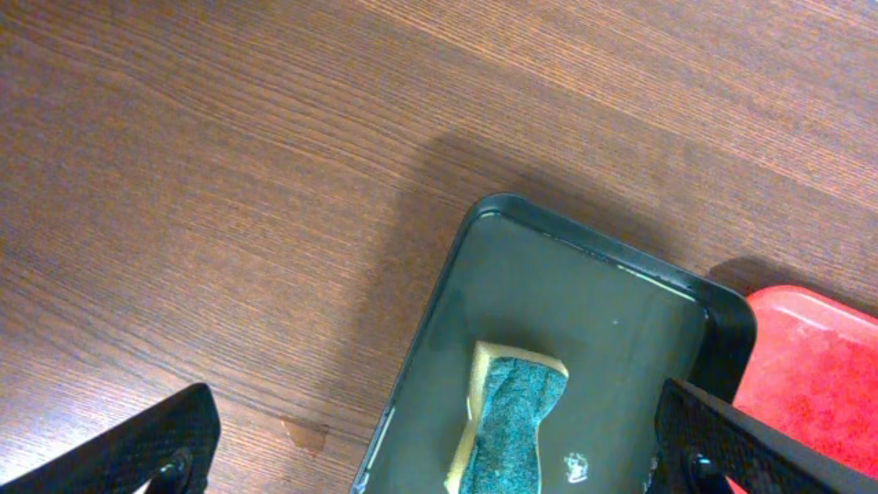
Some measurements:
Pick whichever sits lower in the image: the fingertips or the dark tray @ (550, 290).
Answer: The fingertips are lower in the image.
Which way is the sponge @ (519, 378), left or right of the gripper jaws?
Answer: Right, I think.
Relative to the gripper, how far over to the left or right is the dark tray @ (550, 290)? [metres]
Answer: 0.073 metres right.
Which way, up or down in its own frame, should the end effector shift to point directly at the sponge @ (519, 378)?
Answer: Move the gripper down.
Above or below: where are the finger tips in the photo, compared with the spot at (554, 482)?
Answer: In the photo, the finger tips are above the spot at (554, 482).
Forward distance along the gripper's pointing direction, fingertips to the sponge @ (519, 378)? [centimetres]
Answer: Looks like 13.0 centimetres.
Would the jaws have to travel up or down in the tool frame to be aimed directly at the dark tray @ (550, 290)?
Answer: Move the gripper down.
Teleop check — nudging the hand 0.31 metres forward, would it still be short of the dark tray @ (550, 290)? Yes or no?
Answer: No
